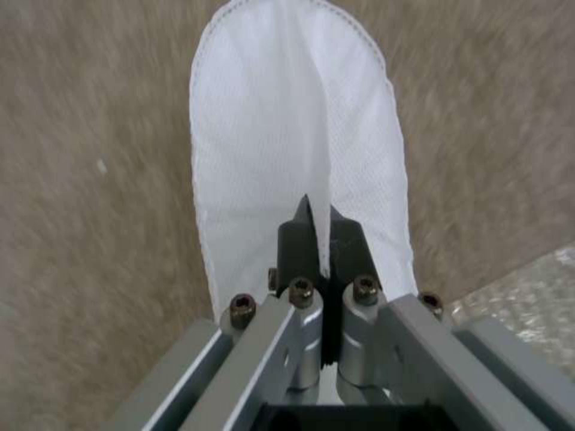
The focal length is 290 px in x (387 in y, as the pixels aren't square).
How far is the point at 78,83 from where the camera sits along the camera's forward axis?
0.655 ft

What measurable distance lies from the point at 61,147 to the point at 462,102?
26.1 centimetres

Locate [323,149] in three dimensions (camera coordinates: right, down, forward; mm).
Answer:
(17, -25, 145)

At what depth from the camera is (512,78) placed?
0.18 metres

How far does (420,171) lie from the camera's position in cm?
17.5

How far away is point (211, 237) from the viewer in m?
0.16

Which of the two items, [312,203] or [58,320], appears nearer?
[312,203]

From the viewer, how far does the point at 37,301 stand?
173mm

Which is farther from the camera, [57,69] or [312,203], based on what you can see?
[57,69]

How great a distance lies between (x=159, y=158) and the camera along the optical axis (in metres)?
0.19

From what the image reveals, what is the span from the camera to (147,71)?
0.655ft

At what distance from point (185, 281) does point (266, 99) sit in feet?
0.30

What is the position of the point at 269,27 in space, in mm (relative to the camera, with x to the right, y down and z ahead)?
(-11, -79, 163)

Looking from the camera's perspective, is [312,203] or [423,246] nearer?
[312,203]

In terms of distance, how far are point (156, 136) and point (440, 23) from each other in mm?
197

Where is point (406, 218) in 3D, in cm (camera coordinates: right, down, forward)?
(6.6, 0.1, 16.3)

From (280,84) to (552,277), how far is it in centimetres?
16.9

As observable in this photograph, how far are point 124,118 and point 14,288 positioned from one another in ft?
0.33

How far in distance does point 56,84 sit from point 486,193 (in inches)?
10.98

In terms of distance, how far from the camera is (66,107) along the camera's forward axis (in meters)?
0.20

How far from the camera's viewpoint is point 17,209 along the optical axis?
186 mm
